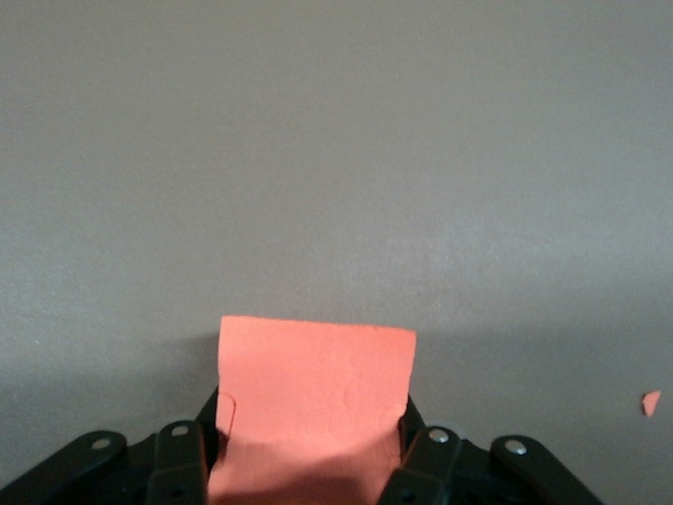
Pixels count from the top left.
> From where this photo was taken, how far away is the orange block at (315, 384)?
I'd estimate 125 millimetres.
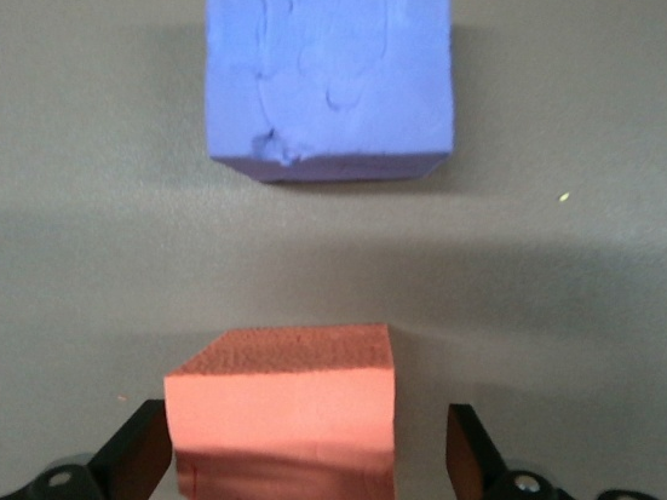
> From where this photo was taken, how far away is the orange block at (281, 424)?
I'd estimate 119 millimetres.
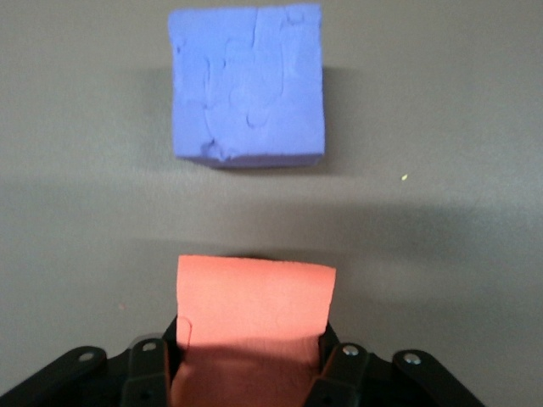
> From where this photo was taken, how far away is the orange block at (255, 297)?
I'd estimate 127 millimetres.
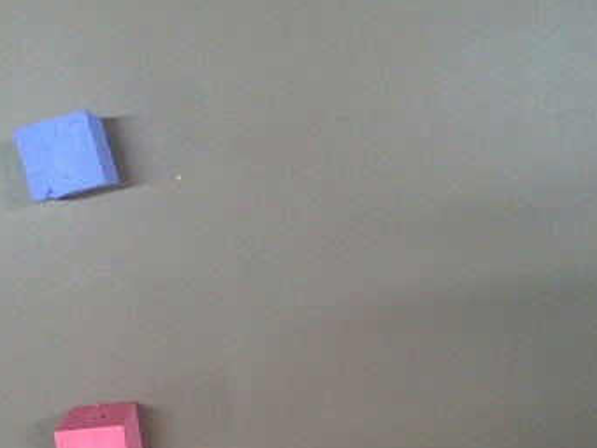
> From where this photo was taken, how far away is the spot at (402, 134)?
I'd estimate 602 millimetres.
